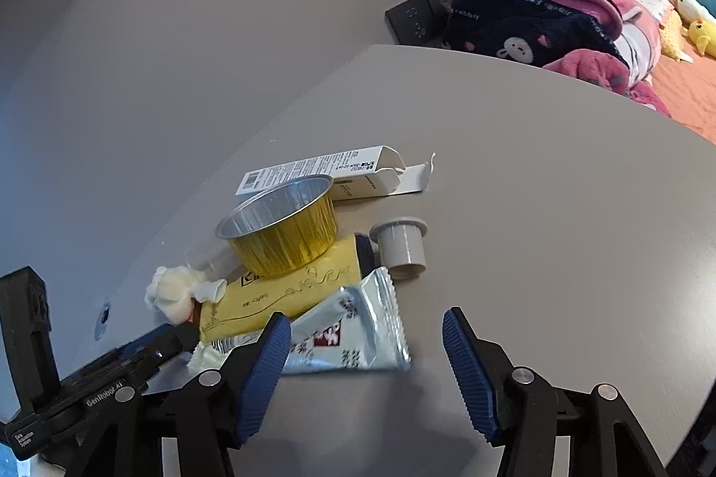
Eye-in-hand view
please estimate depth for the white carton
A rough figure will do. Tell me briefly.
Close to 8 inches.

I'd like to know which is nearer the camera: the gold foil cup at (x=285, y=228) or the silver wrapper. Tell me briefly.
It looks like the silver wrapper is nearer.

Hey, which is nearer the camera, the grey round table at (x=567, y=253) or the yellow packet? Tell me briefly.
The grey round table sits closer.

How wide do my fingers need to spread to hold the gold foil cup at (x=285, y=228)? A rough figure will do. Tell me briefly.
I'd put it at 3 inches.

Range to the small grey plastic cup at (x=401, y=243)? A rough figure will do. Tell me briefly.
Roughly 6 inches.

